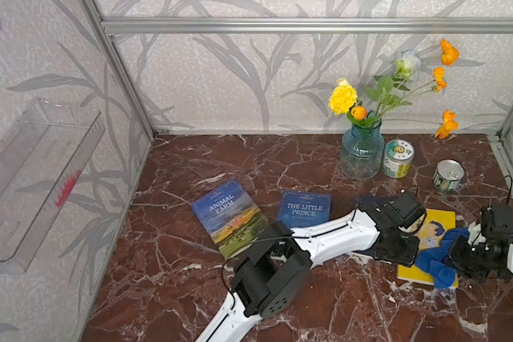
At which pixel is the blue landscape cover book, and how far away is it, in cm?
(228, 215), 101.9 cm
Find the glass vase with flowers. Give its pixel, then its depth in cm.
(363, 148), 103.4 cm
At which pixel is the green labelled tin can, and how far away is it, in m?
(398, 153), 1.066 m
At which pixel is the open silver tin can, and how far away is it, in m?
(450, 173), 1.058 m
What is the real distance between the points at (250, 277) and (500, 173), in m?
0.890
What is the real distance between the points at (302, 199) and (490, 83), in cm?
67.7
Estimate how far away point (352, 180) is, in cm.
111.3
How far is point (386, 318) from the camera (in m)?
0.859
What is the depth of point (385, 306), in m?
0.874
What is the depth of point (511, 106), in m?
1.188
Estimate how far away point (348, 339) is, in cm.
82.9
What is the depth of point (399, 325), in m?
0.851
